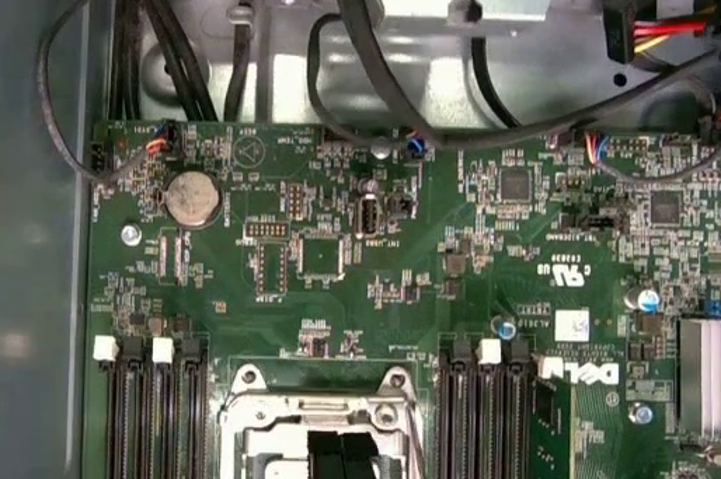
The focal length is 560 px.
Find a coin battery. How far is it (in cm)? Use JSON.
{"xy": [194, 196], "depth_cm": 20.6}
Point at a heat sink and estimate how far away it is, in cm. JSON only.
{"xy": [713, 373], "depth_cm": 19.7}
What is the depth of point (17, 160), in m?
0.16
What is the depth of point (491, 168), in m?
0.21
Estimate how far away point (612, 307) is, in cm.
21.0
